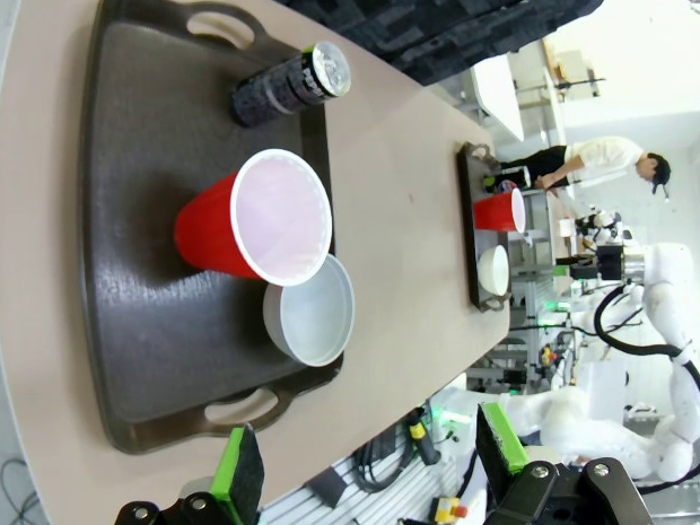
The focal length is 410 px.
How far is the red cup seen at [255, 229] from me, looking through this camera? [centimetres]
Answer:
34.8 cm
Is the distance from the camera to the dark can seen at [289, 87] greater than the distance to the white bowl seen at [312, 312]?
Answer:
no
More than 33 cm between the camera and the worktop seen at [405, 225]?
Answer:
yes
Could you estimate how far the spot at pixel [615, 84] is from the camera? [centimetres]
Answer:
333.1 cm
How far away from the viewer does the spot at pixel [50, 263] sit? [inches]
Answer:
9.8 in
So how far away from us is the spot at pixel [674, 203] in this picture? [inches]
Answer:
129.3 in
